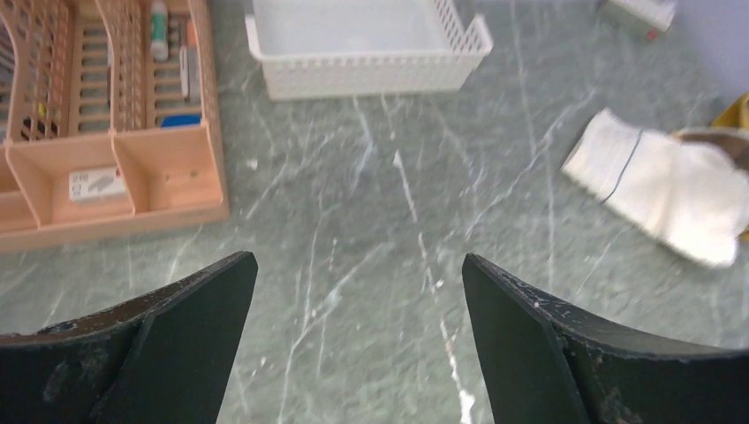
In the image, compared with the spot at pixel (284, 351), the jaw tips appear higher.
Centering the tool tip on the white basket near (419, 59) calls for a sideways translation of 5.9cm right.
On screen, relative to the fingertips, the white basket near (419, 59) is higher.
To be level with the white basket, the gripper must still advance 35.9cm.
